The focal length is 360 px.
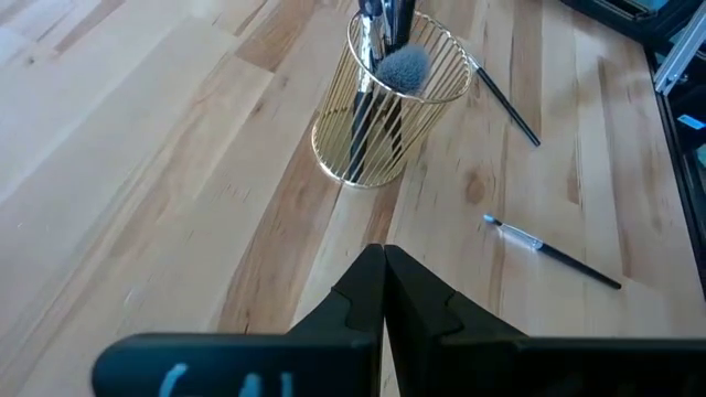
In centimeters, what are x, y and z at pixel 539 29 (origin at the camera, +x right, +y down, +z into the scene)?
(24.8, -23.2, 47.7)

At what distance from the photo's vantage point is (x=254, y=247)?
0.764 feet

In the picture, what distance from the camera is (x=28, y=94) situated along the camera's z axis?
0.765ft

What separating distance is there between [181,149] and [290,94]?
10.0 centimetres

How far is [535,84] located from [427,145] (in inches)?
7.65

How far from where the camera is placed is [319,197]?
26.3cm

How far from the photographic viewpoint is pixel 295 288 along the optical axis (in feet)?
0.752

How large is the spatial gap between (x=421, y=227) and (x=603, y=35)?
1.587 feet

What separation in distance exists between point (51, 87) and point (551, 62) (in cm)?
50.8

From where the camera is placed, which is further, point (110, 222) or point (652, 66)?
point (652, 66)

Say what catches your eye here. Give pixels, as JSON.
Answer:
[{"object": "gold wire cup", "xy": [393, 105]}]

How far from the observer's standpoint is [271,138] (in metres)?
0.275

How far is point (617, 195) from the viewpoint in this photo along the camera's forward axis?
1.203ft

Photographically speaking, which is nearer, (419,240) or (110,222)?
(110,222)

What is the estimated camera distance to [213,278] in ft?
0.712

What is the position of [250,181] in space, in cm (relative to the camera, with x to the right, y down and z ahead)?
(-7.4, -1.4, 25.3)

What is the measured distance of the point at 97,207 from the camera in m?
0.215

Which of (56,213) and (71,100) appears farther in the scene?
(71,100)
